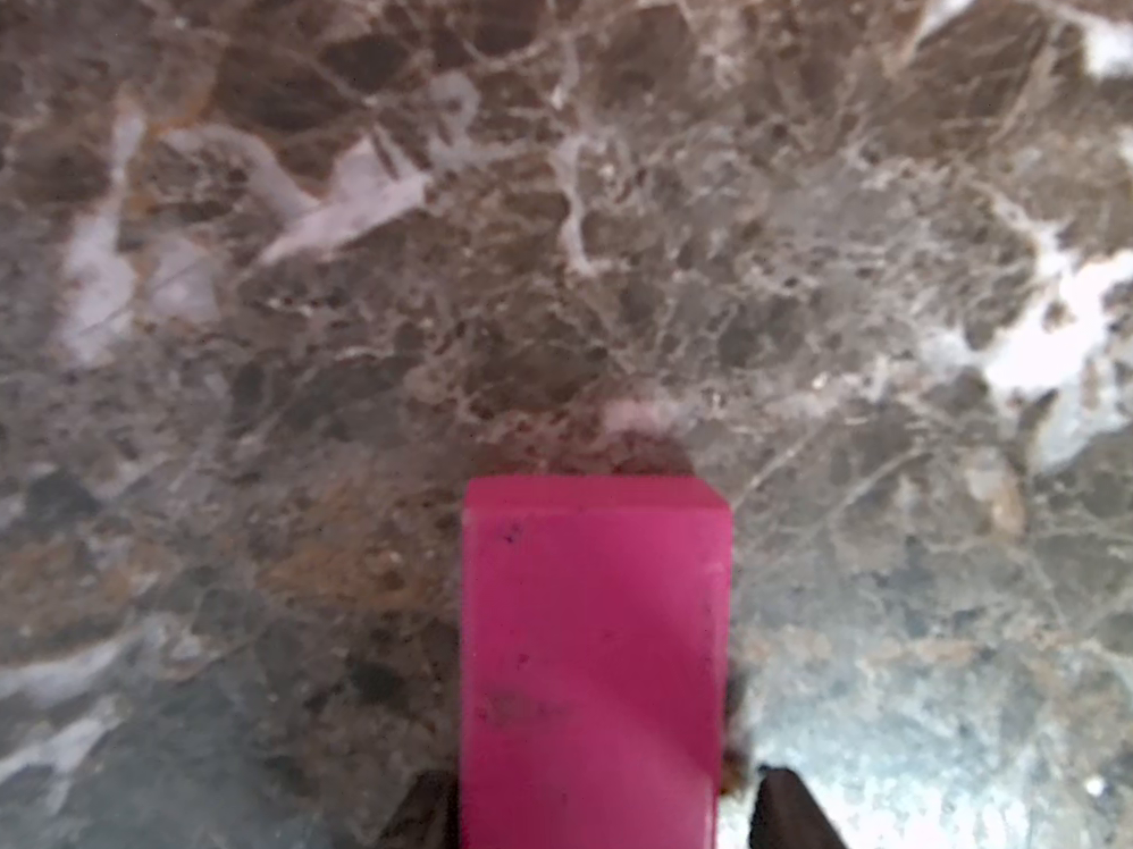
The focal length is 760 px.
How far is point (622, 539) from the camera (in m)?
0.080
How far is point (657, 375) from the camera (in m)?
0.094
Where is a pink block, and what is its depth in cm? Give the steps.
Position in the image: (596, 561)
Edge pixels: (461, 767), (719, 769)
Apparent size = sqrt((719 - 461)^2 + (769 - 767)^2) = 258 px
True size: about 2.8 cm
Distance = focal length * true size / apparent size = 760 * 2.8 / 258 = 8.2 cm
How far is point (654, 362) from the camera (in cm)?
9.4
